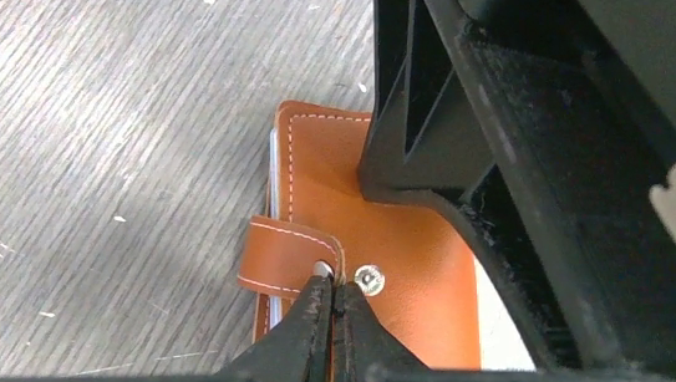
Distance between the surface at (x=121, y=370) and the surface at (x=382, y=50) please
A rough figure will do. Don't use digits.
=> one hundred twenty millimetres
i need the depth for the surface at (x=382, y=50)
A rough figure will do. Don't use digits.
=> one hundred thirty-one millimetres
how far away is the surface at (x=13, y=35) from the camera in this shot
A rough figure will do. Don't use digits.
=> one hundred sixty-five millimetres
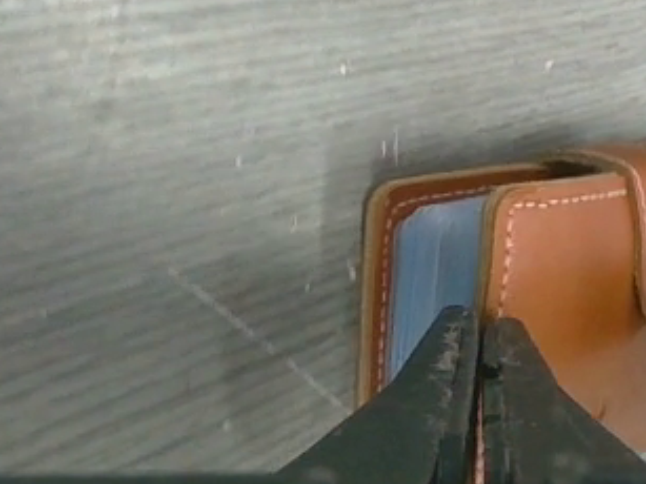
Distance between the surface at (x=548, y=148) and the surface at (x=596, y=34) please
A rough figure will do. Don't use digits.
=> twenty-seven millimetres
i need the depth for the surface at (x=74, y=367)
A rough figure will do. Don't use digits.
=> one hundred thirty-four millimetres
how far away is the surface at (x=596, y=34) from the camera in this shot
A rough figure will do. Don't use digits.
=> one hundred eighty-eight millimetres
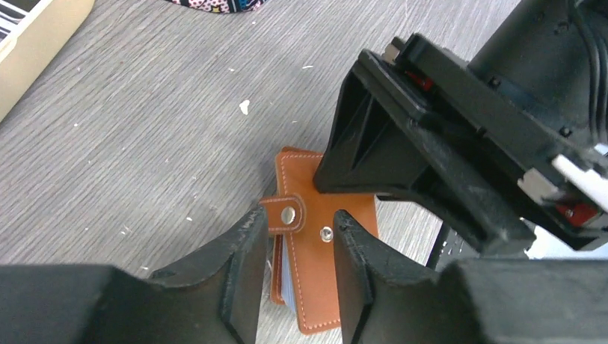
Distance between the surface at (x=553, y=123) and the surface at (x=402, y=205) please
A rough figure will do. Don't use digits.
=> one hundred sixty-five millimetres
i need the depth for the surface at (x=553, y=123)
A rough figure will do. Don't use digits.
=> one hundred eight millimetres
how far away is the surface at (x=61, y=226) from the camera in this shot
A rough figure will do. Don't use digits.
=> one hundred sixty millimetres
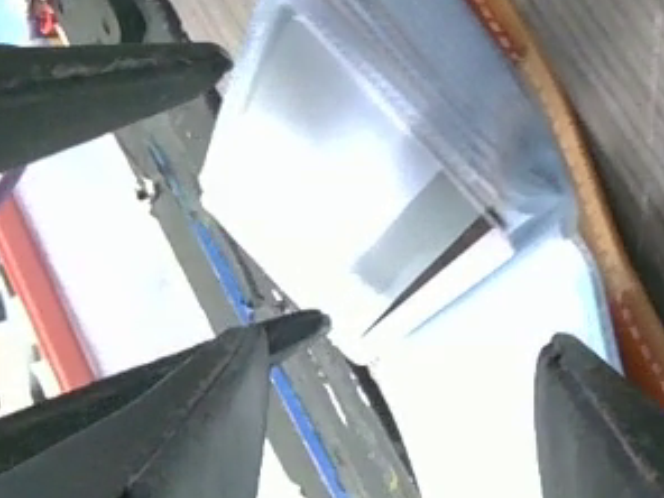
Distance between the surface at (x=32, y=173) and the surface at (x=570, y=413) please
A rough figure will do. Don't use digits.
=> five hundred seventy-six millimetres
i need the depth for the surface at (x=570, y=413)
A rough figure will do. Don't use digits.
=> one hundred thirteen millimetres
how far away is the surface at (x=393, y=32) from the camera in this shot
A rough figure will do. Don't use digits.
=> one hundred fifty-five millimetres
